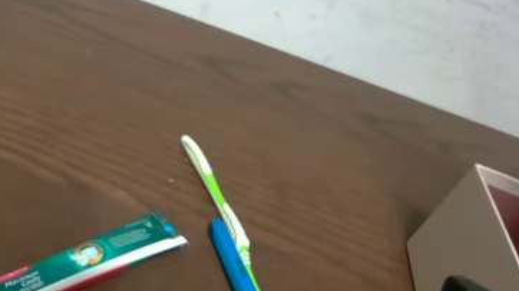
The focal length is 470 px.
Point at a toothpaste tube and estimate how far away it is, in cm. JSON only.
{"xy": [46, 281], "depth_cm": 23.9}
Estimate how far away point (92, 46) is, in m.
0.472
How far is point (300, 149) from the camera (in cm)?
44.2
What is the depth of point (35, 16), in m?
0.486
